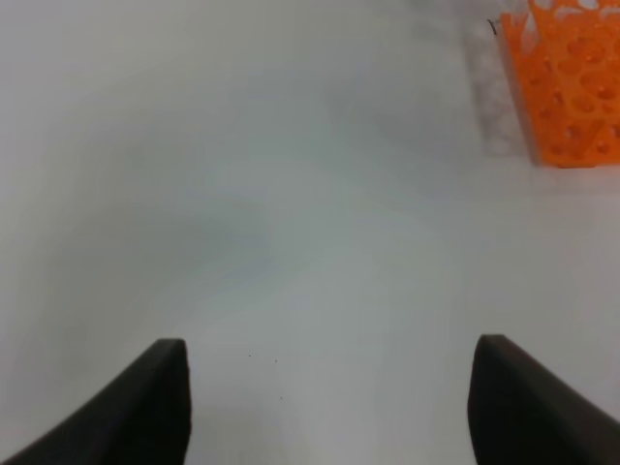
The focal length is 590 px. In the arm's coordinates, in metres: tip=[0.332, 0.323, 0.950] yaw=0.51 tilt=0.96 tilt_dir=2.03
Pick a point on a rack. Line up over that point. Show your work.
Rack: at (572, 86)
Where the gripper would land: below the image
Error right in the image ≈ 0.191 m
Error up in the image ≈ 0.266 m
Image right, in the arm's axes = (cos(yaw), sin(yaw)) = (cos(0.51), sin(0.51)) = (0.873, 0.488)
Image up, in the arm's axes = (-sin(yaw), cos(yaw)) = (-0.488, 0.873)
Move = error right * image right + error up * image up = 0.191 * (0.873, 0.488) + 0.266 * (-0.488, 0.873) = (0.037, 0.325) m
Target = tip + move = (0.332, 0.323) + (0.037, 0.325) = (0.369, 0.648) m
Distance to move = sqrt(0.037^2 + 0.325^2) = 0.327 m
Lined up to begin with (within 0.02 m)? 0.327 >= 0.02, so no
